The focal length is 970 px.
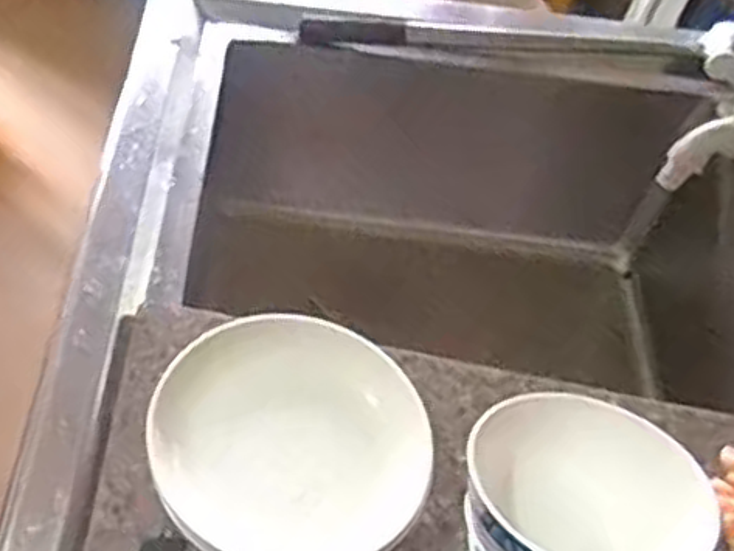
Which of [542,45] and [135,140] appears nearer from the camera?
[135,140]

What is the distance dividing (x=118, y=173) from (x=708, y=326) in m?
0.573

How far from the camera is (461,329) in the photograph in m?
1.107

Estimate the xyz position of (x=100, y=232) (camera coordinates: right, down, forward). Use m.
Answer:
(-0.208, -0.034, 0.730)

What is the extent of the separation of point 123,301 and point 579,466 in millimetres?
343

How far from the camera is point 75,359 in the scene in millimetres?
652

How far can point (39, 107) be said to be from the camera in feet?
6.859

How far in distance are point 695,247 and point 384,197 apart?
1.533 feet

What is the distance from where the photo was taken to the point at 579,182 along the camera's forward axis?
1.372 meters

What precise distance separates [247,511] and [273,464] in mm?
35

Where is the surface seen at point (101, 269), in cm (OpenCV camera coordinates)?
(-20.2, -0.5, 71.0)

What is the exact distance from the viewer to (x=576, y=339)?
1062 mm

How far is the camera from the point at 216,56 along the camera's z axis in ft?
2.999

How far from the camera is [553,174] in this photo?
136.6cm

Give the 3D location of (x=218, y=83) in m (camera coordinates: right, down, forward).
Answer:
(-0.142, -0.181, 0.893)

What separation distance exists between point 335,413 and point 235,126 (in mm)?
735

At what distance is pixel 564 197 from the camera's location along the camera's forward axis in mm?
1382

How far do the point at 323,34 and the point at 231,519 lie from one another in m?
0.545

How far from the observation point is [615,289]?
105.7cm
